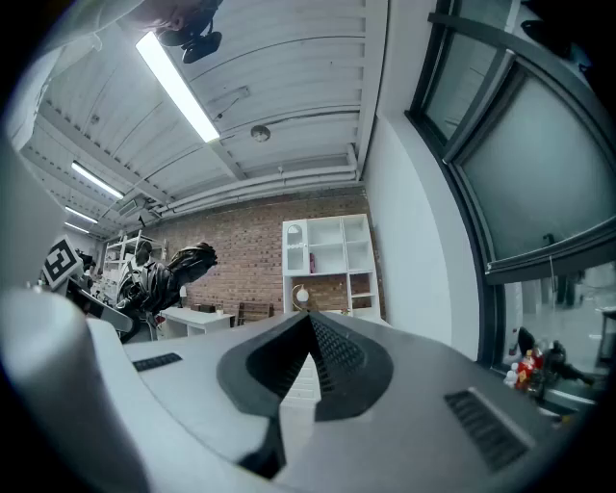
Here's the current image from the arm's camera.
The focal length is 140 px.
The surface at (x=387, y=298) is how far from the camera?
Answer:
about 155.1 cm
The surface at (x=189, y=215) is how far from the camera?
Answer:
about 253.5 cm
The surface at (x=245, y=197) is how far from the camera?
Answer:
about 231.6 cm
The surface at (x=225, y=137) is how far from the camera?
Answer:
about 140.4 cm
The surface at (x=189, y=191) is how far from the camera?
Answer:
about 241.2 cm
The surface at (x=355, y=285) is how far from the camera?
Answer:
about 175.2 cm
